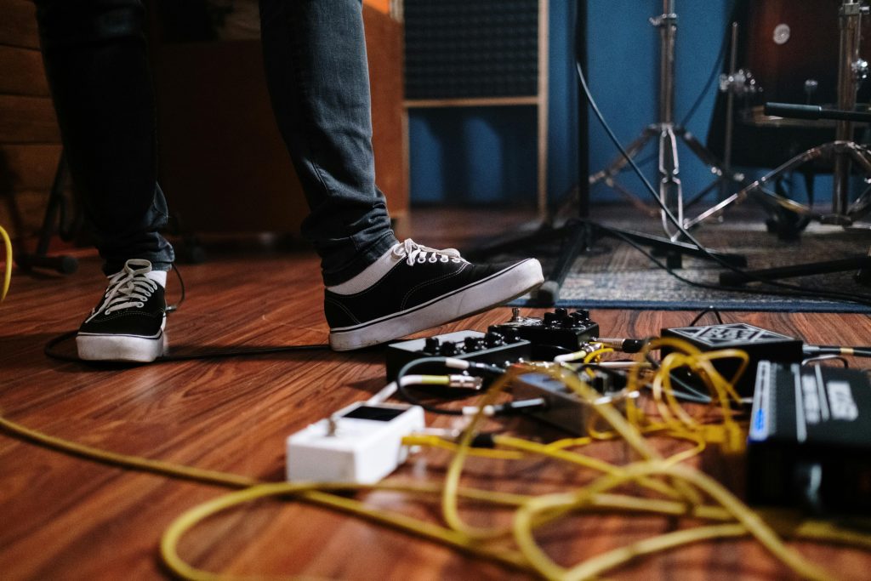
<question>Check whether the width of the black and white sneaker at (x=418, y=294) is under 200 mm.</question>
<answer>yes</answer>
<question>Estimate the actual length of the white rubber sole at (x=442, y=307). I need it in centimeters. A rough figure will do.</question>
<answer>28 cm</answer>
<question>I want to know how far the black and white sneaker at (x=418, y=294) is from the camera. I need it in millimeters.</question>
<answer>1537 mm</answer>
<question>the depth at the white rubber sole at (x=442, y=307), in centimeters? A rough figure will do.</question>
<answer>154 cm</answer>
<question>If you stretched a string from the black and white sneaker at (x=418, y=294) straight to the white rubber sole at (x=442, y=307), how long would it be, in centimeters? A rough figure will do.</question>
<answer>4 cm</answer>
